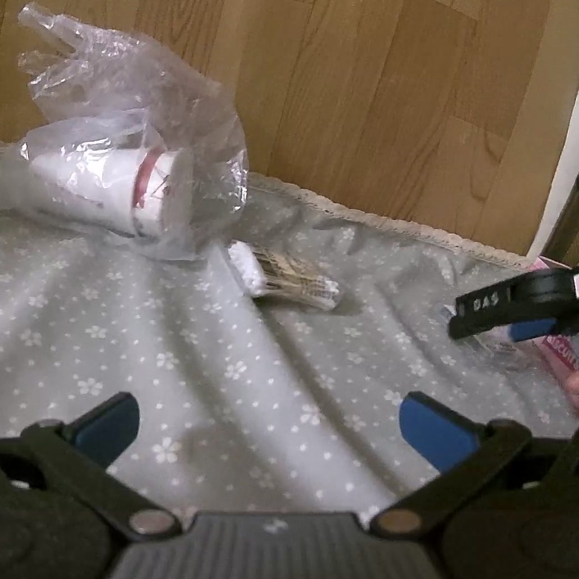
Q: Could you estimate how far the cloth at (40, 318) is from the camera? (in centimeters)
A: I'd say 20.1 cm.
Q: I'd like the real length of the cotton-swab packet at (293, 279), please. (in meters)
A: 0.080 m or so.
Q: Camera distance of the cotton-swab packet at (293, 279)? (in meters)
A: I'd say 0.288 m.
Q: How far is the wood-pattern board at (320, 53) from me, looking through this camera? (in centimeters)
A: Looks like 36.2 cm.
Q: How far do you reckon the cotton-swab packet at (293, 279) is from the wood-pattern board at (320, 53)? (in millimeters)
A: Estimated: 242 mm.
